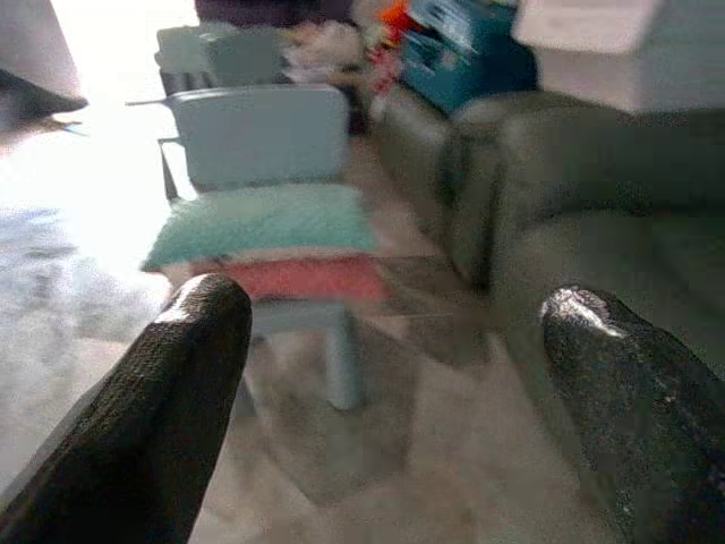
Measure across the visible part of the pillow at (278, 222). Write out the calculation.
True span ≈ 40.7 cm
Edge pixels: (158, 232), (365, 215)
Apparent span = √((365 − 158)² + (232 − 215)²) = 208 px
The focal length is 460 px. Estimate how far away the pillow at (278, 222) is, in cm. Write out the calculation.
Depth = focal length × true span / apparent span = 460 × 40.7 / 208 = 90.0 cm
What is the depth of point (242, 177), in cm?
103.8
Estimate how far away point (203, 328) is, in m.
0.076
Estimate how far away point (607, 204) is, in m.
0.883
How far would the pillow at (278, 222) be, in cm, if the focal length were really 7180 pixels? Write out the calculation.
Depth = focal length × true span / apparent span = 7180 × 40.7 / 208 = 1404.9 cm
